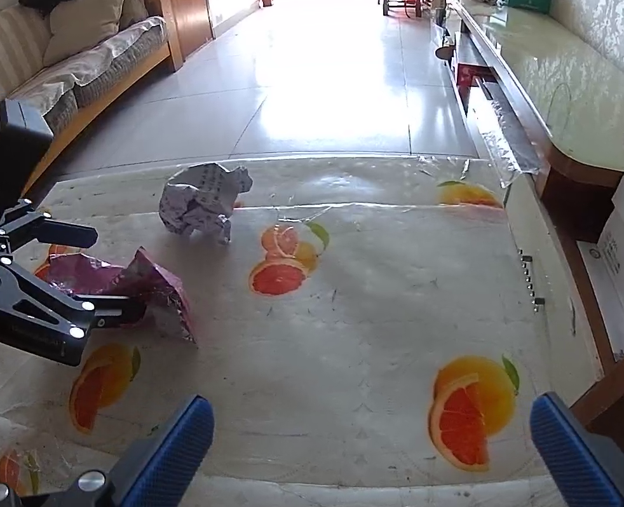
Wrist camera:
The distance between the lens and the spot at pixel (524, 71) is 0.66 m.
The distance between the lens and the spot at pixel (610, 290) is 0.43 m.
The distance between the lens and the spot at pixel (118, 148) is 1.48 m.
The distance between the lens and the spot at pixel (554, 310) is 0.50 m.
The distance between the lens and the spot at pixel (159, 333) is 0.26 m.
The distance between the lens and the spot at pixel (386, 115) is 1.37 m.
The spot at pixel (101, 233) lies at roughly 0.35 m from the camera.
